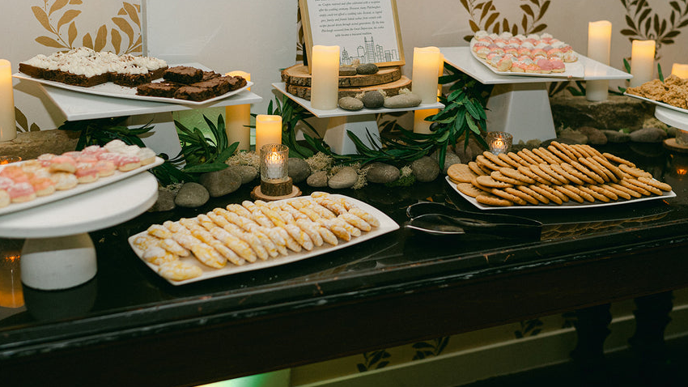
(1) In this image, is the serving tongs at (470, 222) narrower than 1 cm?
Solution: No
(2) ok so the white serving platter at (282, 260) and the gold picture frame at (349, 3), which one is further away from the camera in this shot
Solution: The gold picture frame
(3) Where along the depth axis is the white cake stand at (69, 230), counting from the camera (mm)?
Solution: 1274 mm
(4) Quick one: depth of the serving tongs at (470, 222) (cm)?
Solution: 155.2 cm
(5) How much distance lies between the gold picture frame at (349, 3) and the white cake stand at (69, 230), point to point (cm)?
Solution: 74.6 cm
